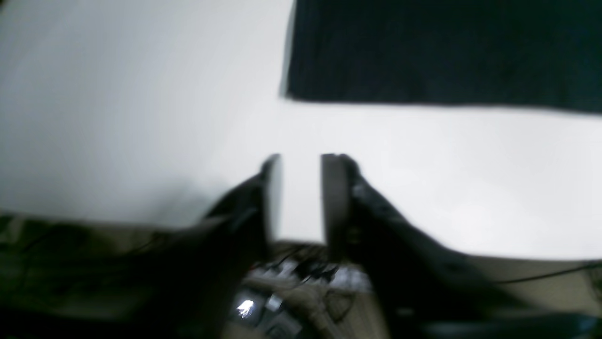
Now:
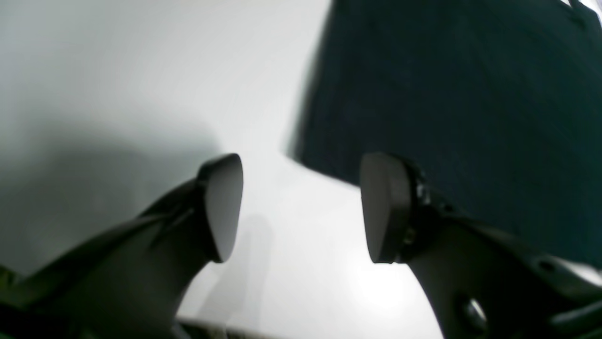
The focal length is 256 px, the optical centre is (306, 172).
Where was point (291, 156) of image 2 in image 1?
[289, 96]
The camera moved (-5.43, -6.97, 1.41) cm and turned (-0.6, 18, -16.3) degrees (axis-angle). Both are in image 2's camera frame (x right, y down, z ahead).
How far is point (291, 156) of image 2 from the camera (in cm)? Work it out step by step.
Same point in image 1: (289, 96)
Lens distortion: small
With the camera's turn undone = (289, 96) rotated by (0.6, -18, 16.3) degrees = (229, 75)
Disparity in y = 75 - 156 = -81 px
Pixels from centre = 75 - 172 = -97 px
Depth = (focal length · move down - pixels from centre · move ahead) / disparity = (256 · (-6.97) - (-97) · 1.41) / (-81) = (-1784.32 - (-136.77)) / (-81) = -1647.55 / (-81) = 20.3 cm
